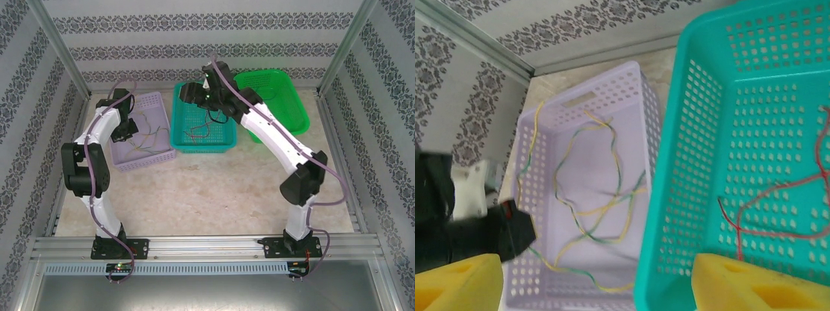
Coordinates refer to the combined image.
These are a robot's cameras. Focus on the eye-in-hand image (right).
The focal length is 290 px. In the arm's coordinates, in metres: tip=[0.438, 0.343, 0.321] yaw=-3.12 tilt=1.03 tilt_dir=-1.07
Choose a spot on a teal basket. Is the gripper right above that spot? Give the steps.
Teal basket: pixel (693, 124)
Spot straight below the gripper: (765, 279)
Offset right in the picture: about -0.030 m
Offset up in the picture: about 0.171 m
Picture right, in the arm's axes = (cos(yaw), sin(yaw)) = (cos(-3.12), sin(-3.12)) = (-1.000, -0.022)
Picture up, in the arm's axes = (-sin(yaw), cos(yaw)) = (0.022, -1.000)
Move = offset right * picture right + offset up * picture up = -0.030 * (-1.000, -0.022) + 0.171 * (0.022, -1.000) = (0.034, -0.170) m
Target = tip + move = (0.438, 0.343) + (0.034, -0.170) = (0.472, 0.173) m
Length of the move = sqrt(0.034^2 + (-0.170)^2) = 0.173 m
Lined up (within 0.02 m)? 0.173 >= 0.02, so no
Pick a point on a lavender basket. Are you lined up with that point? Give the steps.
Lavender basket: pixel (580, 95)
Spot straight below the gripper: (765, 279)
Offset right in the picture: about -0.200 m
Offset up in the picture: about 0.282 m
Picture right, in the arm's axes = (cos(yaw), sin(yaw)) = (cos(-3.12), sin(-3.12)) = (-1.000, -0.022)
Picture up, in the arm's axes = (-sin(yaw), cos(yaw)) = (0.022, -1.000)
Move = offset right * picture right + offset up * picture up = -0.200 * (-1.000, -0.022) + 0.282 * (0.022, -1.000) = (0.206, -0.278) m
Target = tip + move = (0.438, 0.343) + (0.206, -0.278) = (0.644, 0.065) m
Length of the move = sqrt(0.206^2 + (-0.278)^2) = 0.346 m
Lined up (within 0.02 m)? 0.346 >= 0.02, so no
